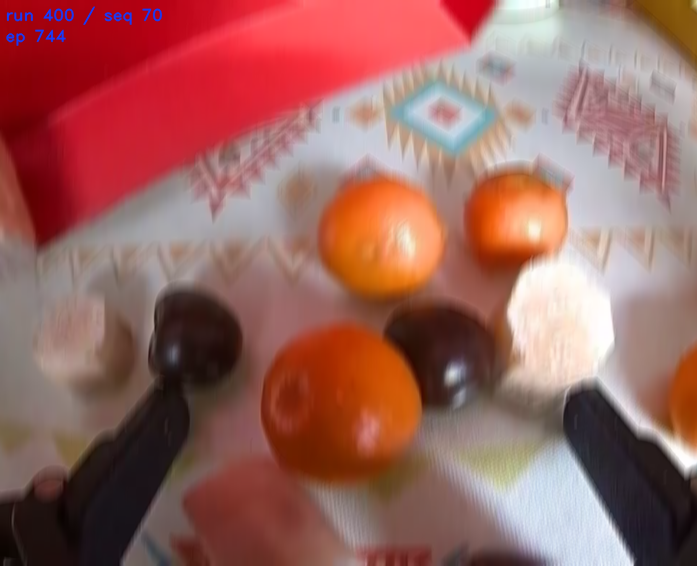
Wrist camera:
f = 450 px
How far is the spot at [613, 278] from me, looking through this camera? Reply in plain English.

Maybe 13.2 cm.

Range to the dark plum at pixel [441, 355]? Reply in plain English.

Close to 9.8 cm.

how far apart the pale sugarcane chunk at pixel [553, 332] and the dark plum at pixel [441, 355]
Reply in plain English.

They're about 2.8 cm apart.

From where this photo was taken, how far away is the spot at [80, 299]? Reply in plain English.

Roughly 11.6 cm from the viewpoint.

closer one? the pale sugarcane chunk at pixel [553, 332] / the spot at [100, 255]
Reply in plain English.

I'd say the pale sugarcane chunk at pixel [553, 332].

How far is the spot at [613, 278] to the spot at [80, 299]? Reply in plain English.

Close to 17.1 cm.

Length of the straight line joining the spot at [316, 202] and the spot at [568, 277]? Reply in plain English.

My estimate is 9.0 cm.

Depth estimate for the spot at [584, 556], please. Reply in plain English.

Somewhere near 8.6 cm.

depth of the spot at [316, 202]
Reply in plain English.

That's 15.6 cm.

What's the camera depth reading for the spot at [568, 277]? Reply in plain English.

Depth: 10.4 cm.

